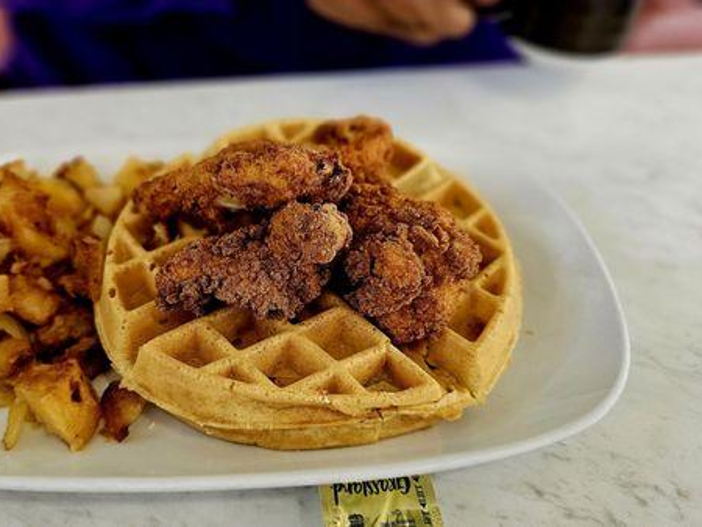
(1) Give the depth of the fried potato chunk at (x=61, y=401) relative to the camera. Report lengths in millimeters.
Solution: 483
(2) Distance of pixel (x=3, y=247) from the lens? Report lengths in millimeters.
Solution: 541
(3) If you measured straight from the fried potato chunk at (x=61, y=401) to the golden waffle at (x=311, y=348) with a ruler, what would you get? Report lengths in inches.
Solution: 4.1
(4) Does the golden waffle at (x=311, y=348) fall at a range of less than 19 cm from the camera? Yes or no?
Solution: no
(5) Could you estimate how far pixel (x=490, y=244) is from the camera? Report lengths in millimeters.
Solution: 549
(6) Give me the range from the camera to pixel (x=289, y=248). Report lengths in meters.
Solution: 0.475
